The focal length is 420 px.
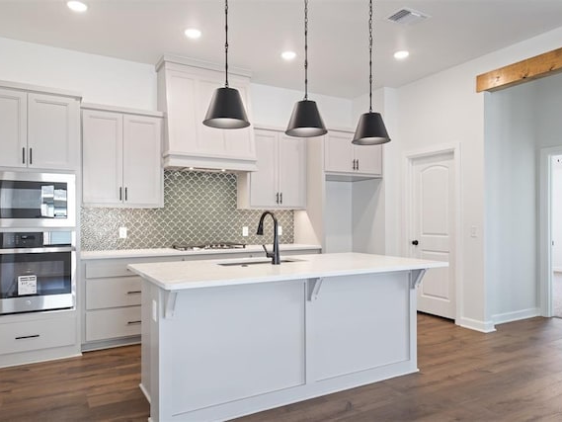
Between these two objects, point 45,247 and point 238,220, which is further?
point 238,220

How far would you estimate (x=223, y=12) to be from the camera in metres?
3.66

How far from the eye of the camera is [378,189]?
585cm

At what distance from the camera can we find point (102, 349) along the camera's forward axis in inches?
160

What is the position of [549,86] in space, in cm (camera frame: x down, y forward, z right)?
(-158, 539, 340)

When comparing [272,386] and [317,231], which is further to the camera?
[317,231]

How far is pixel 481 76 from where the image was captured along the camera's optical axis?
4.77 meters

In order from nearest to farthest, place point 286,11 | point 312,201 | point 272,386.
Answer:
point 272,386 → point 286,11 → point 312,201

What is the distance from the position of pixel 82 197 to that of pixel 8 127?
2.95 feet

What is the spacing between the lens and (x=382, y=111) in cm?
586

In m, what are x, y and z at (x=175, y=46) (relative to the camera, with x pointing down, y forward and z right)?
(-1.71, 4.37, -1.10)

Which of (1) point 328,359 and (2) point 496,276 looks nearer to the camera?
(1) point 328,359

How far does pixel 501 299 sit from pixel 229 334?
382cm

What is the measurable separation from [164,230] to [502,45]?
422cm

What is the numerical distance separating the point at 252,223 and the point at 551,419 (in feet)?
12.1

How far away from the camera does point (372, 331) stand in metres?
3.26

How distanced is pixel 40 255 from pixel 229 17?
2.70 meters

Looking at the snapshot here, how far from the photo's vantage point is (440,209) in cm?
533

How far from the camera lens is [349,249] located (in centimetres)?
634

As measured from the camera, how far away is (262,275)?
8.31ft

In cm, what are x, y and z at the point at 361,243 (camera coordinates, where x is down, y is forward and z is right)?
(47, 615, 118)

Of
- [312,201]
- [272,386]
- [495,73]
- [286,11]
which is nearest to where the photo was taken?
[272,386]

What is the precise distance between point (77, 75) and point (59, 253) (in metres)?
1.99
